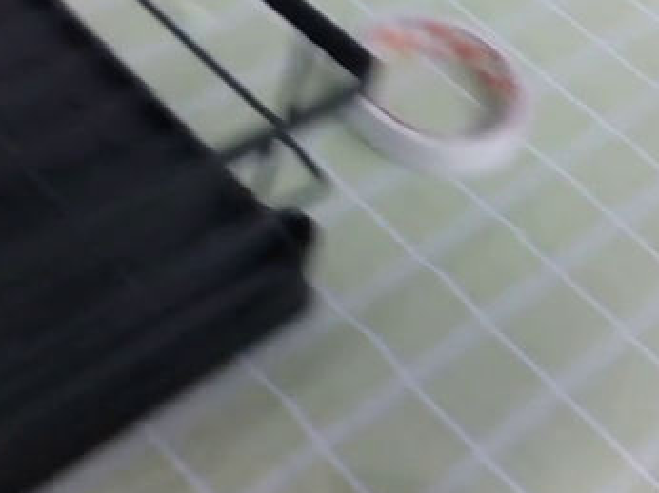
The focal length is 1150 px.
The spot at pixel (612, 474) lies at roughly 0.470 metres from the camera.
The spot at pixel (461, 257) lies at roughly 0.529 metres from the camera.
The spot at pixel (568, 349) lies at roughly 0.508 metres from the camera.
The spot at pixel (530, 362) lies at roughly 0.498 metres from the camera.
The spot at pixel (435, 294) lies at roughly 0.512 metres from the camera.
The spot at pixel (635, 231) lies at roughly 0.567 metres from the camera.
